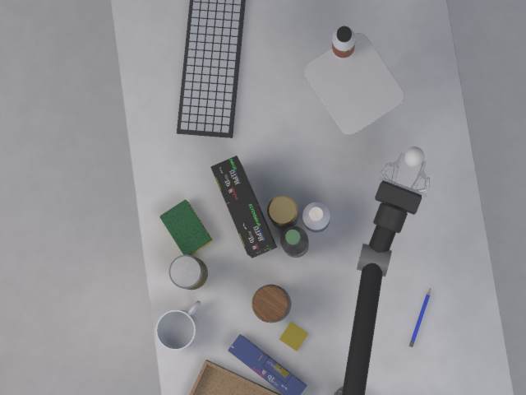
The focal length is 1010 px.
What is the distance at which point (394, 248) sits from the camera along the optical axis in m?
2.272

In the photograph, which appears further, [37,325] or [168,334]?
[37,325]

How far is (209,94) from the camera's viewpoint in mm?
2322

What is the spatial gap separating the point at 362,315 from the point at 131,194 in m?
1.387

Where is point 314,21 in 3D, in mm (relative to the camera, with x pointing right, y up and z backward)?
(120, 409, -2344)

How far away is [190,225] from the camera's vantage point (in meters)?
2.269

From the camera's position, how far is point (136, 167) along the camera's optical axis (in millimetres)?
2330

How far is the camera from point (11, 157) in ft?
10.695

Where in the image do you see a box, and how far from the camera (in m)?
(243, 206), 2.152 m

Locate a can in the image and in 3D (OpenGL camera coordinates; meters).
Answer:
(188,272), at (-0.161, -0.163, -2.184)

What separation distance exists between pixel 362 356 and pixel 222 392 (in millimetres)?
429

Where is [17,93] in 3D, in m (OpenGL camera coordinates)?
(-0.800, 0.339, -3.283)

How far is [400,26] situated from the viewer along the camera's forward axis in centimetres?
233.0

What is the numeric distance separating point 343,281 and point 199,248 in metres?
0.335

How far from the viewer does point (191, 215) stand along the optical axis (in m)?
2.272

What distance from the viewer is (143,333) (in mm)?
3168

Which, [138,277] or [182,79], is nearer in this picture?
[182,79]

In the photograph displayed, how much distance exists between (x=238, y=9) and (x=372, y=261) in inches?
27.26
